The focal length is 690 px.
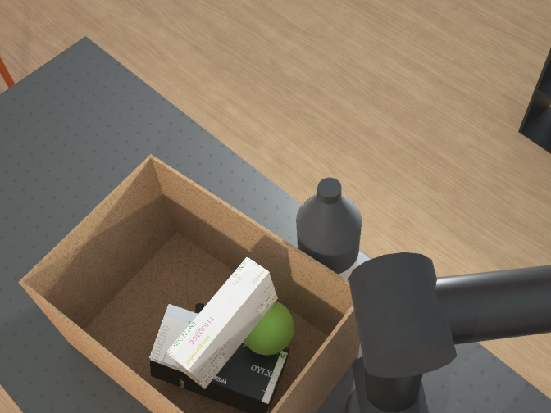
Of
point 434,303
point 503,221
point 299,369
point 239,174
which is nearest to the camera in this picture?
point 434,303

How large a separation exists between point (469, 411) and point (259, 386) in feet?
1.018

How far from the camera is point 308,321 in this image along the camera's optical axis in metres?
1.091

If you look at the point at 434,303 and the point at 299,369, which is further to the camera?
the point at 299,369

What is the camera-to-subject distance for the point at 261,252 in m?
1.005

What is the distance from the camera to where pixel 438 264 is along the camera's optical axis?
7.110ft

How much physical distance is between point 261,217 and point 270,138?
1.292 m

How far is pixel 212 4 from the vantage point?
2862 millimetres

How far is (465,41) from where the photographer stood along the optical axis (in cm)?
267.0

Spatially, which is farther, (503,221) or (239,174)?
(503,221)

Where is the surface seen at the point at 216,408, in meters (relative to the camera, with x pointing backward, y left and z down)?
(-1.028, 0.088, 0.302)

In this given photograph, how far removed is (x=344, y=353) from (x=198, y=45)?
2003 millimetres

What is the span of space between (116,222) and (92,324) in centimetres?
19.7

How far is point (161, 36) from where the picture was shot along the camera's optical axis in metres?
2.779

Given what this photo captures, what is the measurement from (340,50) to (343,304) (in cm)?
189.5

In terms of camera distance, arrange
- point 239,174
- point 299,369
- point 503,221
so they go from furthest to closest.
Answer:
point 503,221, point 239,174, point 299,369

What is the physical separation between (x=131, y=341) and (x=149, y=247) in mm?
157

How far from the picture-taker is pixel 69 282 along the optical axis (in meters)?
1.004

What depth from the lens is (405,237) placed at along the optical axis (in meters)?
2.225

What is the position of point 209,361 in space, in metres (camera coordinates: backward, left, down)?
(-0.884, 0.085, 0.200)

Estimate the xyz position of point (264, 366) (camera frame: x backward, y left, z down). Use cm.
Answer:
(-99.7, 1.6, 23.2)

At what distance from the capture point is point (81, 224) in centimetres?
95.7
